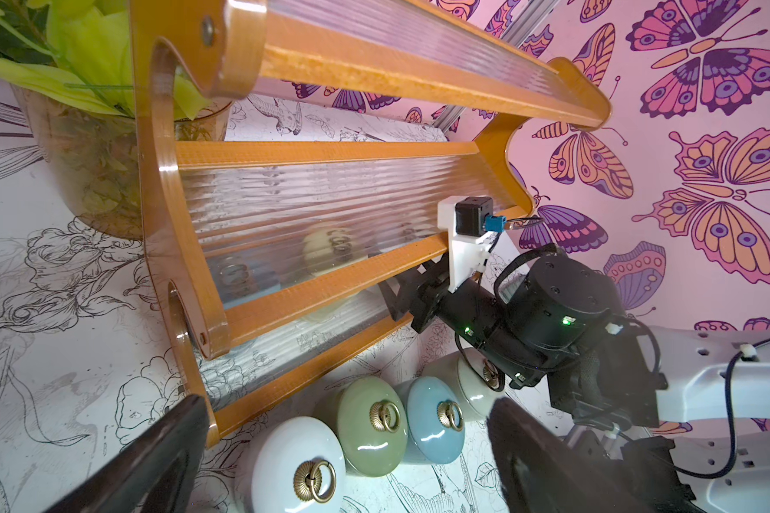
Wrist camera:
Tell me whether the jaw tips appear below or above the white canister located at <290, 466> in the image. The jaw tips appear above the white canister located at <290, 466> in the image.
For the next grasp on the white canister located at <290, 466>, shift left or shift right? From what I can see, left.
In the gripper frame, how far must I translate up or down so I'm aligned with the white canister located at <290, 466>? 5.7 inches down.
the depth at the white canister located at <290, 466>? Roughly 8.5 inches from the viewpoint.
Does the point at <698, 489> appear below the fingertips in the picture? Yes.
